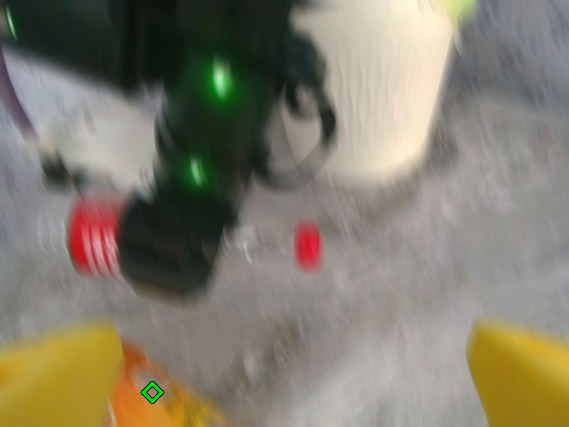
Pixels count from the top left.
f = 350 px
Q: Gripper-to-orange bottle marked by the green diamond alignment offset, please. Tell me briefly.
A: Translate 0.12 meters left and 0.18 meters down.
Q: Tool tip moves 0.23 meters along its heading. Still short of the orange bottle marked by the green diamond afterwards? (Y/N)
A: N
